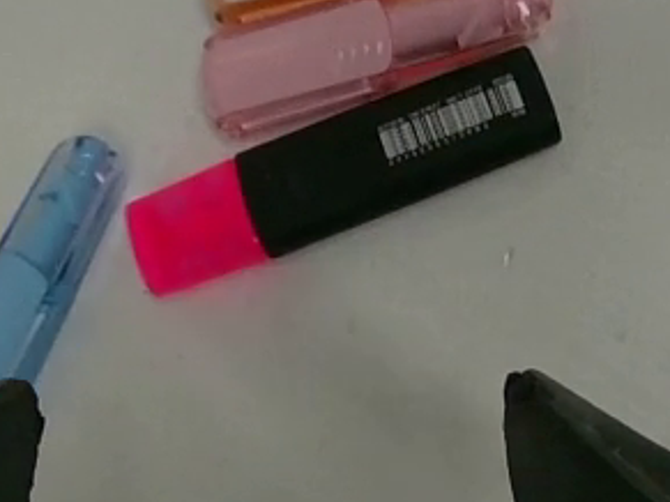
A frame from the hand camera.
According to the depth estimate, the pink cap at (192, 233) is 222mm from the camera.
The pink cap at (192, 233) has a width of 31mm.
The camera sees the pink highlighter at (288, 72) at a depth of 220mm.
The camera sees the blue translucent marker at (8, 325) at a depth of 241mm.
